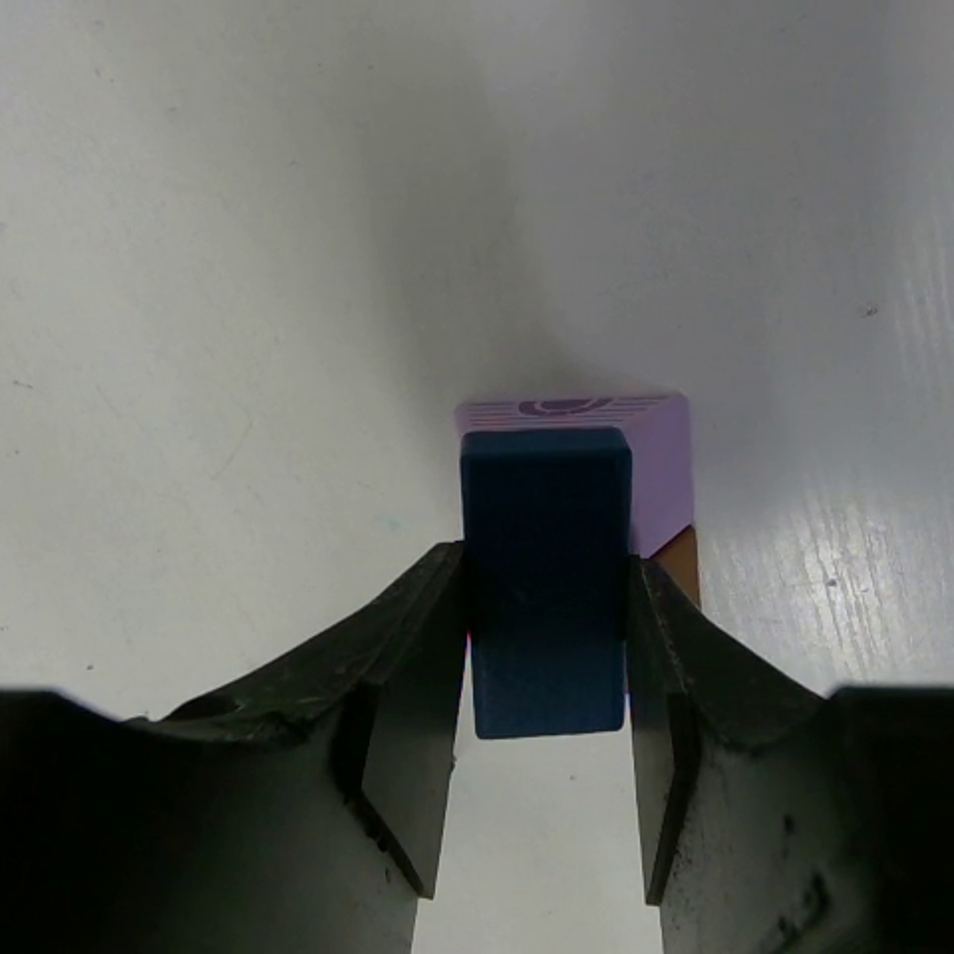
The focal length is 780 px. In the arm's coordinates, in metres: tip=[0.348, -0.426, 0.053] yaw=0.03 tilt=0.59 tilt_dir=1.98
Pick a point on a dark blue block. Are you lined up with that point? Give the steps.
Dark blue block: at (545, 539)
Where the gripper would land: (546, 571)
Error right in the image ≈ 0.002 m
Error up in the image ≈ 0.010 m
Image right, in the arm's axes = (cos(yaw), sin(yaw)) = (cos(0.03), sin(0.03)) = (1.000, 0.030)
Image up, in the arm's axes = (-sin(yaw), cos(yaw)) = (-0.030, 1.000)
Move = error right × image right + error up × image up = 0.002 × (1.000, 0.030) + 0.010 × (-0.030, 1.000) = (0.002, 0.010) m
Goal = tip + move = (0.348, -0.426) + (0.002, 0.010) = (0.350, -0.416) m
Distance to move = √(0.002² + 0.010²) = 0.010 m
Lined up (within 0.02 m)? 0.010 < 0.02, so yes
